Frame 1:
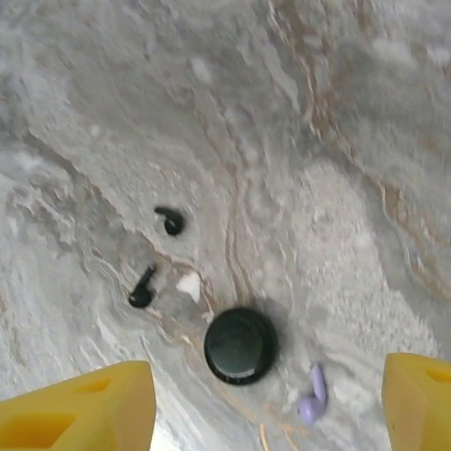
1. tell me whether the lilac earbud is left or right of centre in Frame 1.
right
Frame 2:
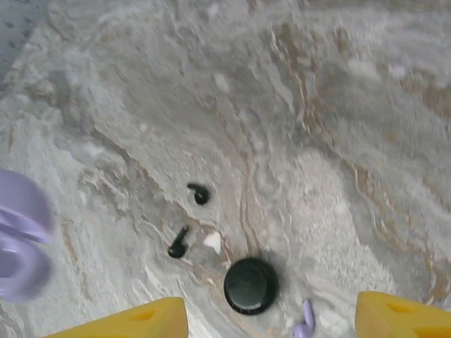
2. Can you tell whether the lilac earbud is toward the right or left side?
right
